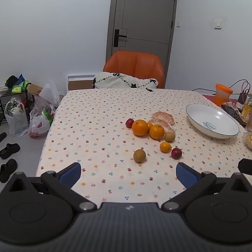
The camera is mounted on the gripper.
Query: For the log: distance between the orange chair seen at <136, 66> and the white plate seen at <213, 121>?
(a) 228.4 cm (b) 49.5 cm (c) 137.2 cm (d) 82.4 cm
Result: d
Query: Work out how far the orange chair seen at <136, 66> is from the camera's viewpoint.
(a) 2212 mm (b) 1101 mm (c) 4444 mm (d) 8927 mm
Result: b
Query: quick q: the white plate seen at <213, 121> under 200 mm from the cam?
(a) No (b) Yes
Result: a
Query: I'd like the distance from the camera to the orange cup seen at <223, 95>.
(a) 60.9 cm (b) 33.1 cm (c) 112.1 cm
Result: a
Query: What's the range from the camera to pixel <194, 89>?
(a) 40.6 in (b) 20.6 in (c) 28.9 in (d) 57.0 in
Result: d
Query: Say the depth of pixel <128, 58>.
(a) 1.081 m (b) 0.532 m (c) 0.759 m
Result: a
